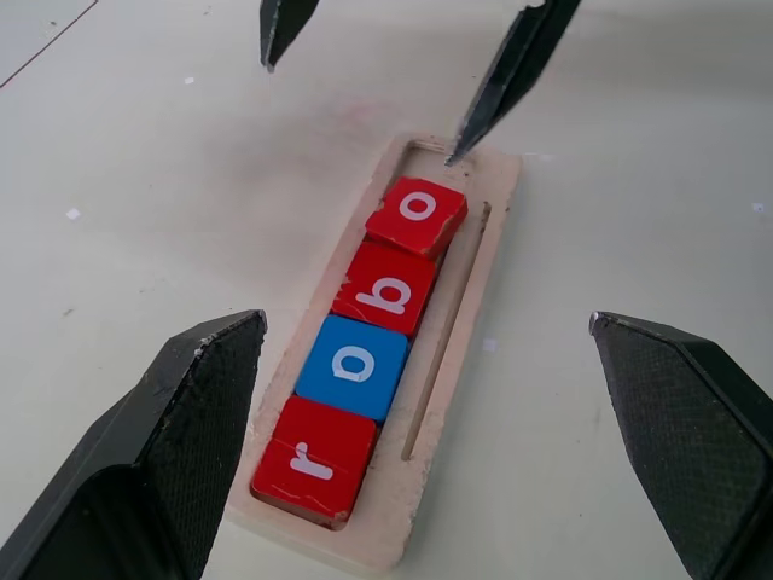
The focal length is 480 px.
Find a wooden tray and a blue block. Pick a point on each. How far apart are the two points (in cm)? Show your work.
Wooden tray: pixel (371, 543), depth ≈ 13.9 cm
Blue block: pixel (353, 369), depth ≈ 15.9 cm
Offset across the image ≈ 4.9 cm
Depth offset = 15.9 − 13.9 = 2.0 cm
Straight-line distance = √(offset across the image² + depth offset²) = √(4.9² + 2.0²) = 5.3 cm
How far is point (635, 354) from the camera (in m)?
0.09
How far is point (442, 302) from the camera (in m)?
0.18
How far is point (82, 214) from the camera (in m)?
0.21
